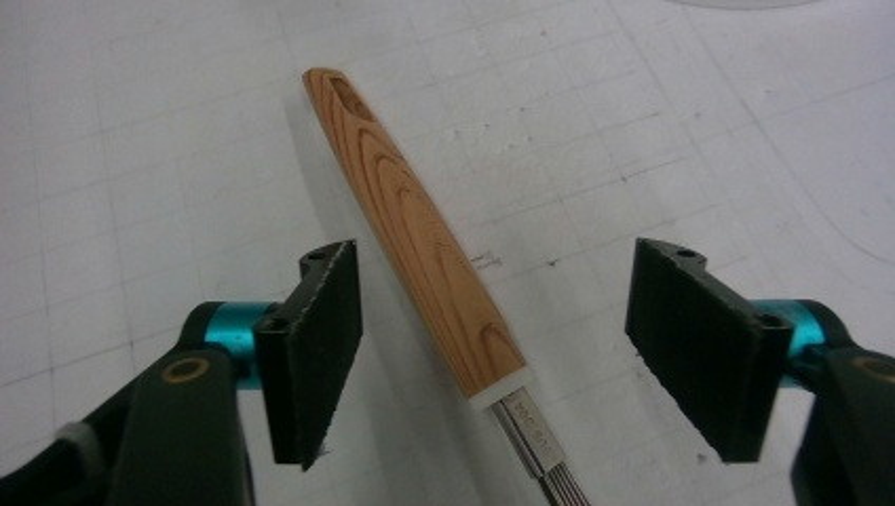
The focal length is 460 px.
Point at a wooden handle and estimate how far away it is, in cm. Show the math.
Position in the image: (435, 273)
Opposite edges: (382, 241), (438, 211)
Apparent size = sqrt((438 - 382)^2 + (241 - 211)^2) = 64 px
True size: about 1.8 cm
Depth = focal length * true size / apparent size = 460 * 1.8 / 64 = 12.9 cm
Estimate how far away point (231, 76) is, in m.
0.169
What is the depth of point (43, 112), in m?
0.164
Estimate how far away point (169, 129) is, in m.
0.162
